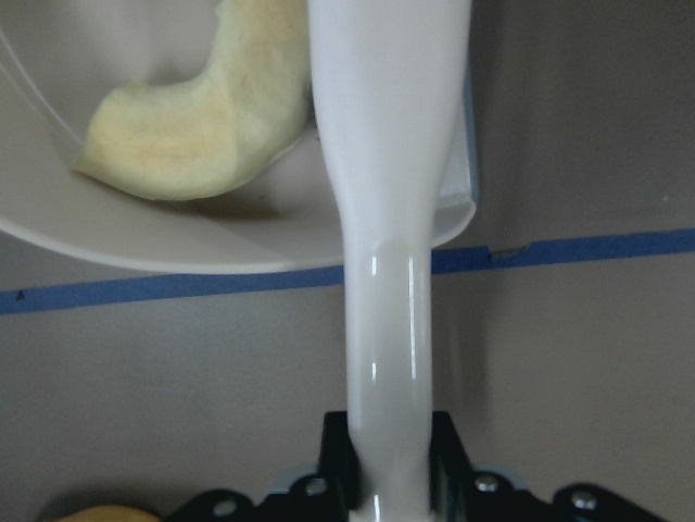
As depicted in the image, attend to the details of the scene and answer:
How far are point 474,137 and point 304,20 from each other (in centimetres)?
7.7

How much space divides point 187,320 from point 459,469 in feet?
0.44

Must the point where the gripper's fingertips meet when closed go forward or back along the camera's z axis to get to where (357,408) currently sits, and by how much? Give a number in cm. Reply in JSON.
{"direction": "back", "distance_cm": 2.9}

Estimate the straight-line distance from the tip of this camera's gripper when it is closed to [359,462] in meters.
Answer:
0.03

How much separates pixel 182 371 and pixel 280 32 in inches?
5.70

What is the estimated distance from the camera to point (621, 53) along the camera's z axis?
0.19 m

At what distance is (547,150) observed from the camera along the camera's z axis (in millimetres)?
195

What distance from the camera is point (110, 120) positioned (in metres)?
0.16

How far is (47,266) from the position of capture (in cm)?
21.0

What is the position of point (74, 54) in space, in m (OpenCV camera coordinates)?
(-0.092, -0.067, 0.165)

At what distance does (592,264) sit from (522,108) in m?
0.07

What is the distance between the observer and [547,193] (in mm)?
199

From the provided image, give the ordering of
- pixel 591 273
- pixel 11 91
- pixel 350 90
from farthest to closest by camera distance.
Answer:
pixel 591 273 → pixel 11 91 → pixel 350 90

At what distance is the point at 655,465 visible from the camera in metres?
0.23

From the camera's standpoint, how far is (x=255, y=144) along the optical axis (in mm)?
168

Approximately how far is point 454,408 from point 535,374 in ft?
0.13

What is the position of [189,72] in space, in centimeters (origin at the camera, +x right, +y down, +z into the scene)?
(-5.5, -6.2, 16.9)

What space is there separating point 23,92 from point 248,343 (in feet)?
0.40

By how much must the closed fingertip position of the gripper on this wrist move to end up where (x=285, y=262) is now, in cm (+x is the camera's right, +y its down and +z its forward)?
(-3.7, -5.8, 3.4)

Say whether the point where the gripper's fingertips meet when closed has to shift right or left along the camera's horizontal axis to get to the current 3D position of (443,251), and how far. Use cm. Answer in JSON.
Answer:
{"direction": "right", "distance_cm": 2.6}

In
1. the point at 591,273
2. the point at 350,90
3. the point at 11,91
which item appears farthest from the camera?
the point at 591,273

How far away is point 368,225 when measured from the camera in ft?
0.41

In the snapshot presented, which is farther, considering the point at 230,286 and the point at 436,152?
the point at 230,286

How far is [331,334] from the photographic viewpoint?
21.5 cm

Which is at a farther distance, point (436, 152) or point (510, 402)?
point (510, 402)

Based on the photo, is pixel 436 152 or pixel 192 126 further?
pixel 192 126

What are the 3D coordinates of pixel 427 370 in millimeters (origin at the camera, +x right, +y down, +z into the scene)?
(20, 30, 134)
